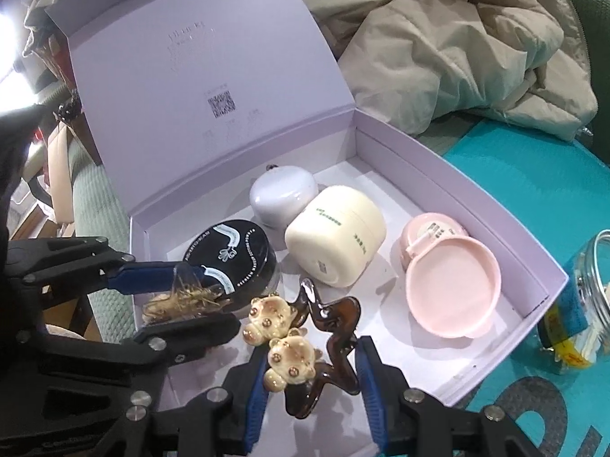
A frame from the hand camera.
- Where the cream jar seen at (334, 238) currently is, that's where the pink compact seen at (451, 274) should go; what's the move in the camera's left/right, up/down and forward/back directions?
- left: 7.0 cm, up: 2.1 cm and forward: 0.7 cm
- Compared with 3 cm, is the cream jar wider? Write 1 for yes and 0 for no.
- 1
